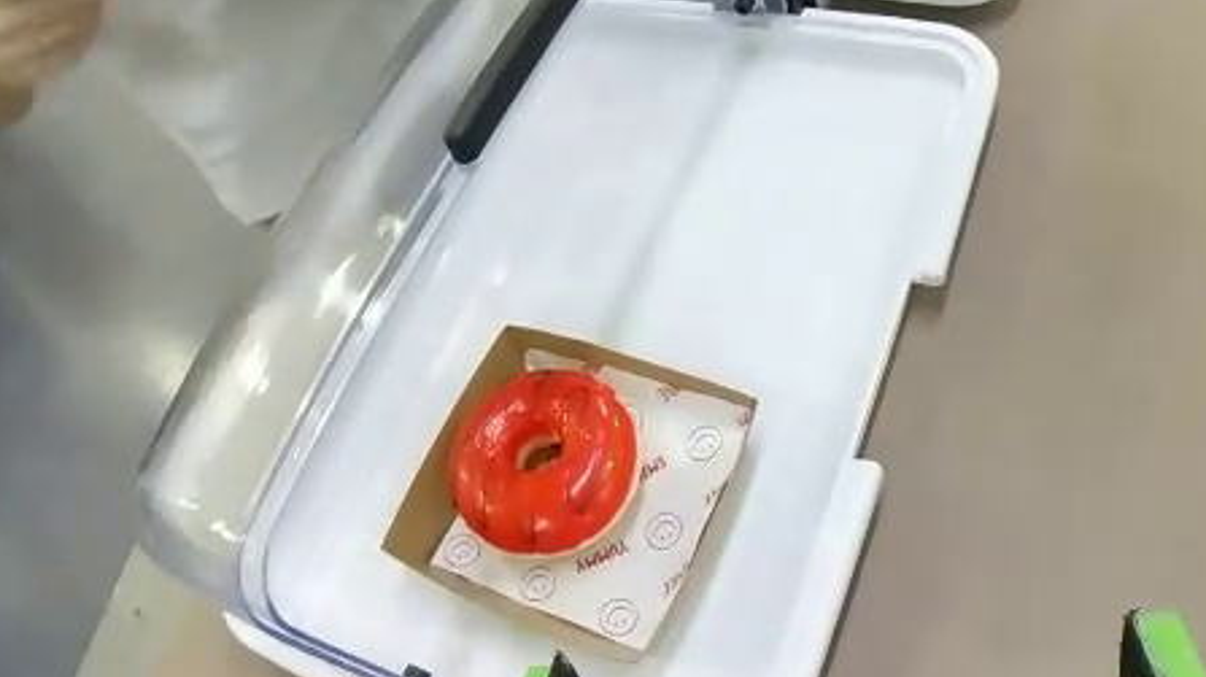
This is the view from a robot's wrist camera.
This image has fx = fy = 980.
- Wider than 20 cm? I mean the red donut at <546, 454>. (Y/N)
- N.
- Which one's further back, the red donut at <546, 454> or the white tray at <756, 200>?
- The white tray is deeper.
